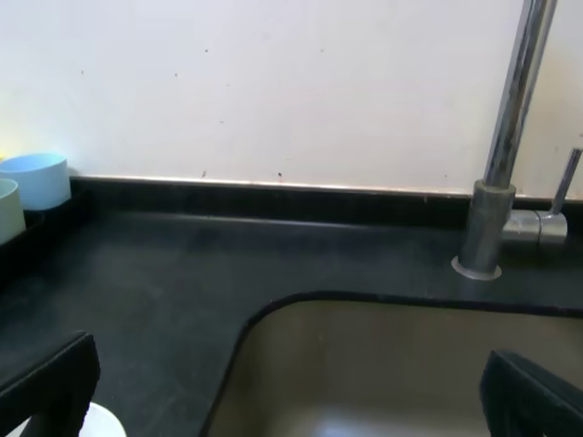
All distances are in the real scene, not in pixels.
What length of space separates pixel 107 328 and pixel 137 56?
31.2 cm

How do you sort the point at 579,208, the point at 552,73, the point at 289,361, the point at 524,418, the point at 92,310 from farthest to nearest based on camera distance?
the point at 579,208, the point at 552,73, the point at 92,310, the point at 289,361, the point at 524,418

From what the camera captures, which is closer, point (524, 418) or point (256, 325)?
point (524, 418)

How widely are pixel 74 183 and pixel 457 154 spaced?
1.582ft

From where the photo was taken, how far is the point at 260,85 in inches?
18.19

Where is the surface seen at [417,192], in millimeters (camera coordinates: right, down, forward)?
(152, -32, 482)

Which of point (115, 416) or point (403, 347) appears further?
point (403, 347)

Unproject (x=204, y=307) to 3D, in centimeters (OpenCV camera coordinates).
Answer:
(-8.0, 8.2, 36.6)

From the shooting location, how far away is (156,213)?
0.53 metres

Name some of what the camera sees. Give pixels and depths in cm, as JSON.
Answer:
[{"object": "tap", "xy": [510, 134], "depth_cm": 35.8}]

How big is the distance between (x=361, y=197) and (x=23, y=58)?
1.472ft

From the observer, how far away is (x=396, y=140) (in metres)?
0.47

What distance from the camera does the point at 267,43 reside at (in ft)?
1.45

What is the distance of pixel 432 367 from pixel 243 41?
38.2 centimetres

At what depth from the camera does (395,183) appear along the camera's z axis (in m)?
0.49

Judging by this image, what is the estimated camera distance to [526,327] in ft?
1.18

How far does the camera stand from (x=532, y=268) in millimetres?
413

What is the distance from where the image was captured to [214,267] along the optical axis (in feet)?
1.38
